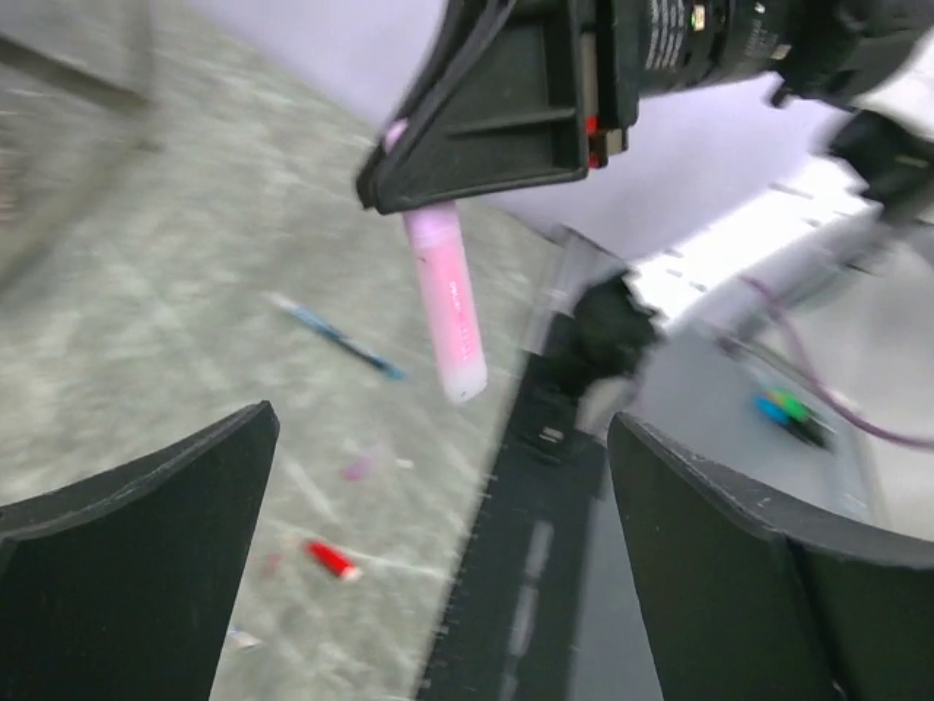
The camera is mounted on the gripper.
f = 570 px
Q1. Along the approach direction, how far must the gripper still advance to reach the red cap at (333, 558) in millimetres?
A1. roughly 65 mm

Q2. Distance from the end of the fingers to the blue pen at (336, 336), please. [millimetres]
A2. roughly 399 mm

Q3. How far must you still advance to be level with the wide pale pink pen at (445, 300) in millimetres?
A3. roughly 88 mm

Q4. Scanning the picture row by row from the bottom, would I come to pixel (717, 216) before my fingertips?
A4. no

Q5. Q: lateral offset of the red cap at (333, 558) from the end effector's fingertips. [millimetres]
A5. left by 90 mm

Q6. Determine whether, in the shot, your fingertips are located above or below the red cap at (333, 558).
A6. above

